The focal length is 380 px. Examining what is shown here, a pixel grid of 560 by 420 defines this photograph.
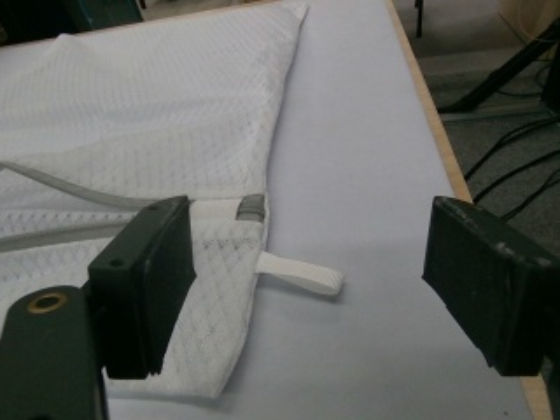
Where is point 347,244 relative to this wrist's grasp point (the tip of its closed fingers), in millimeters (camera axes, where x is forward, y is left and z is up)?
(53, -18, -6)

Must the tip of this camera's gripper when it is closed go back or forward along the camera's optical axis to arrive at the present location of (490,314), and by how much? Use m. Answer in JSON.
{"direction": "back", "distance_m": 0.036}

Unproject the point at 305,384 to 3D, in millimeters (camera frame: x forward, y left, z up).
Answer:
(126, -9, -58)

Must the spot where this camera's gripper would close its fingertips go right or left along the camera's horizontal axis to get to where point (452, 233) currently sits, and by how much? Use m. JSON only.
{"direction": "right", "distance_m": 0.029}

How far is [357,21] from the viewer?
334 millimetres

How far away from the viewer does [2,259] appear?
19.3 centimetres

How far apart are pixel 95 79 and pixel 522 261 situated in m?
0.372

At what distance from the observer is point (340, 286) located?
14.4 cm

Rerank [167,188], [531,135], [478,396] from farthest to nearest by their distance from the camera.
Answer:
[531,135] → [167,188] → [478,396]

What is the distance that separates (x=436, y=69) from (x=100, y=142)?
1800 millimetres

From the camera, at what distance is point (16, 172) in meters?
0.246

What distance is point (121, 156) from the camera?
0.794 feet

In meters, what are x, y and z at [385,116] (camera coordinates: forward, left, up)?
(0.227, -0.064, 0.056)

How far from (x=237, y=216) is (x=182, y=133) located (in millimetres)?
96

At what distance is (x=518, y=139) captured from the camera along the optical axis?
130.5cm

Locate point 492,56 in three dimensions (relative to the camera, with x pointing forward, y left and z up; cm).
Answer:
(170.3, -97.0, 69.9)

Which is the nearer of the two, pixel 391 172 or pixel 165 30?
pixel 391 172

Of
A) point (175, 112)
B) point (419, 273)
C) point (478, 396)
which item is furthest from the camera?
point (175, 112)

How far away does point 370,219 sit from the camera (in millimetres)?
172

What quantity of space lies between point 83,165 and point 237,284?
0.152 meters

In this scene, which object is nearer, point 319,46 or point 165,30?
point 319,46

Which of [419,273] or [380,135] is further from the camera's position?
[380,135]

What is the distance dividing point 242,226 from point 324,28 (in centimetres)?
24.4

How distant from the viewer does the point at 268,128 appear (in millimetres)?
238

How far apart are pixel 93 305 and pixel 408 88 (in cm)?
23.1

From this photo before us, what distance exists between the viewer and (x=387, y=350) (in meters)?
0.128

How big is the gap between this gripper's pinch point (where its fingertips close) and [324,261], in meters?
0.051
